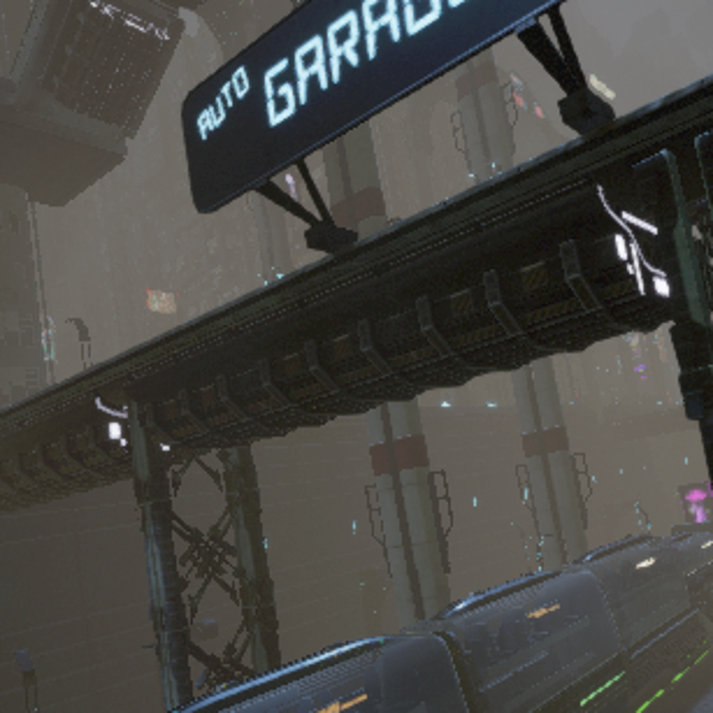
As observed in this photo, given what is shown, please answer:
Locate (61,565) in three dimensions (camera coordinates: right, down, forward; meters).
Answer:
(-10.90, 8.04, 29.36)

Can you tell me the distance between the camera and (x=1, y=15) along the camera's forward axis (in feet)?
154

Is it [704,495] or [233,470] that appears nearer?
[233,470]

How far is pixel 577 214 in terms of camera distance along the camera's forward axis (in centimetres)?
1014

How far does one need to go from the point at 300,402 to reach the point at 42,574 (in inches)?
740

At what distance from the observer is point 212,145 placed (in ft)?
39.9

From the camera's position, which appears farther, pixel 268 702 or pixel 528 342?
pixel 268 702

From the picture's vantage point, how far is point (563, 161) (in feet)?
32.4

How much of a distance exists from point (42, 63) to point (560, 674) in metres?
30.0

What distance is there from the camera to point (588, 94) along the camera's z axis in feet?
28.7

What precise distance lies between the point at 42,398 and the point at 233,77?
11020 millimetres

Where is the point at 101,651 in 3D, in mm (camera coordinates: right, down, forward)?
(-9530, 11385, 29213)

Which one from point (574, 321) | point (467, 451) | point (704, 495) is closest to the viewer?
point (574, 321)

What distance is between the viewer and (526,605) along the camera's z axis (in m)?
47.4

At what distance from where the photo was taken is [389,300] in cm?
1266

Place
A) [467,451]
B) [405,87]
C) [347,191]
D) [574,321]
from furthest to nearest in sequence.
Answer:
[467,451] → [347,191] → [574,321] → [405,87]

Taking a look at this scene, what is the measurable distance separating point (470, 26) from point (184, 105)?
220 inches

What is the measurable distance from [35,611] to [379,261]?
22329mm

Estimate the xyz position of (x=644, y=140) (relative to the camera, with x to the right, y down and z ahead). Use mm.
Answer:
(3848, -2829, 9604)

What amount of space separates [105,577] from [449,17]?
27146mm

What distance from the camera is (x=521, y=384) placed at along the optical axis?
112 feet

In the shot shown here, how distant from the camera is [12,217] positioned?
4436 centimetres

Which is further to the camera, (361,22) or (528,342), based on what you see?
(528,342)
